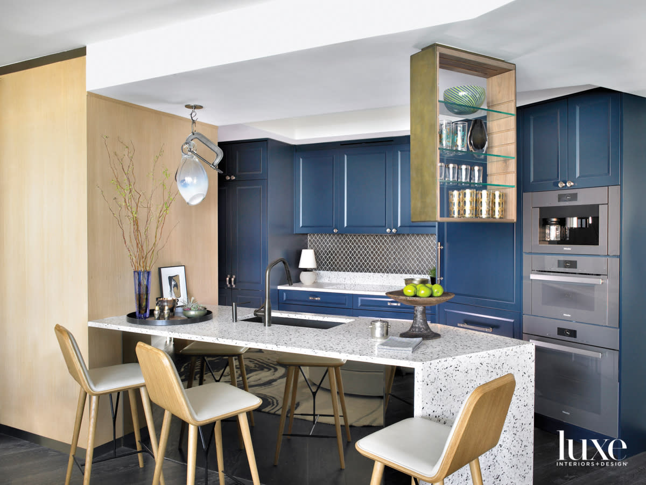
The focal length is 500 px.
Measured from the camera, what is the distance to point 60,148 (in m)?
3.02

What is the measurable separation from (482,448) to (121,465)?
2.20 meters

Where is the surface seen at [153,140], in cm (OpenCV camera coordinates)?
(-114, -68, 333)

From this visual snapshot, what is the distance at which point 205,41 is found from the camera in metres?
2.49

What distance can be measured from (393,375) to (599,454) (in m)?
1.86

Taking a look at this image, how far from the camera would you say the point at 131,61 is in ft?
9.01

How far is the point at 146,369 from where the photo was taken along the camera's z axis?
2014 mm

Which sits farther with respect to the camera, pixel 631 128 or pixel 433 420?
pixel 631 128

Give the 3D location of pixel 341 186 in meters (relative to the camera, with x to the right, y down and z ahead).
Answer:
(0.18, -0.56, 4.94)

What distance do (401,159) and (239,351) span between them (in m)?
2.71

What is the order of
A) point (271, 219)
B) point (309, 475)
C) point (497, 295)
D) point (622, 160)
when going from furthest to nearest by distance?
point (271, 219)
point (497, 295)
point (622, 160)
point (309, 475)

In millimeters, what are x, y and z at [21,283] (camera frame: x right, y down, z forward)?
(-1949, 268, 3219)

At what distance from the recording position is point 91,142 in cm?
293

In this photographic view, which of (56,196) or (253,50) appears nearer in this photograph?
(253,50)

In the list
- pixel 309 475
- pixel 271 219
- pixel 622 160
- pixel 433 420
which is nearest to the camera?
pixel 433 420

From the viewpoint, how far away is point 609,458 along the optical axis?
299 centimetres

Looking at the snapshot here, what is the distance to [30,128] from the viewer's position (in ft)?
10.4

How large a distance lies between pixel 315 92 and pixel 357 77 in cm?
38

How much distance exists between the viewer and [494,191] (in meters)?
2.64

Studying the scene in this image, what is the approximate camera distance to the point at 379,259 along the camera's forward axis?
5125 mm

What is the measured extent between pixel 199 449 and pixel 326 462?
83 centimetres

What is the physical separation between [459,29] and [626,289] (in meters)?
1.95

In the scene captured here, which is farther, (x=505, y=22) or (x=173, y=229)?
(x=173, y=229)
